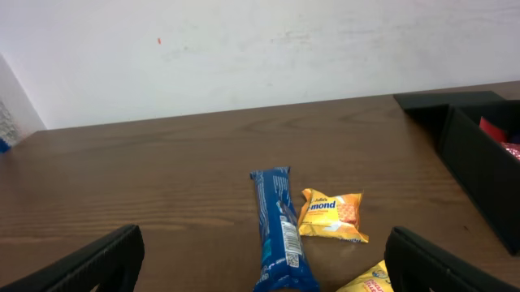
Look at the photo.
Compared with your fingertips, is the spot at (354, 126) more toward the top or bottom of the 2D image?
top
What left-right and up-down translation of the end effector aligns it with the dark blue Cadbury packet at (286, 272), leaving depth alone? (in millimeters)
right by 21 millimetres; down by 122 millimetres
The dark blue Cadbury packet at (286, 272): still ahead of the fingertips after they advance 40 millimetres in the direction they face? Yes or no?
yes
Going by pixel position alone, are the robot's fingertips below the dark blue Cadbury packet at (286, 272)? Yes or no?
no
